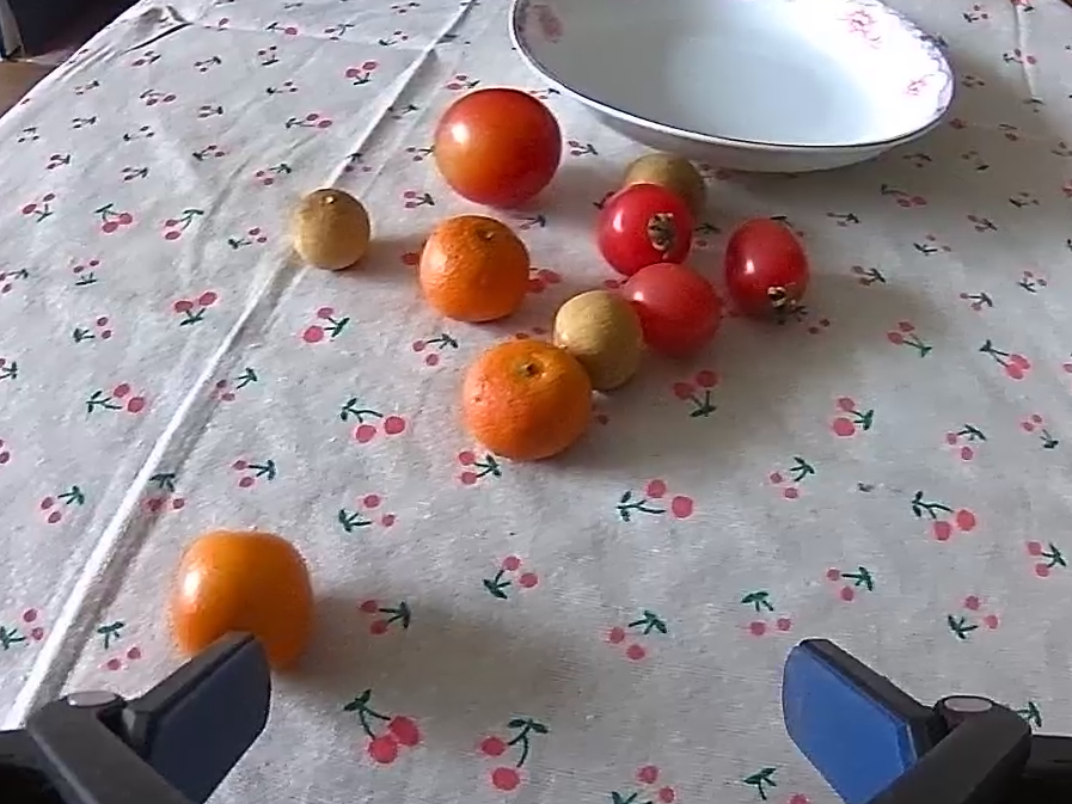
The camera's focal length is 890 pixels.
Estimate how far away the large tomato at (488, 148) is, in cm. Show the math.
Physical size: about 4.2 cm
Endpoints: (435, 148), (561, 148)
Size in pixels = 561 - 435 = 126 px
Distance = focal length * physical size / size in pixels = 890 * 4.2 / 126 = 29.7 cm
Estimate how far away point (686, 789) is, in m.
0.185
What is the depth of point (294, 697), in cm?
19.7
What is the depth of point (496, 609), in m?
0.212
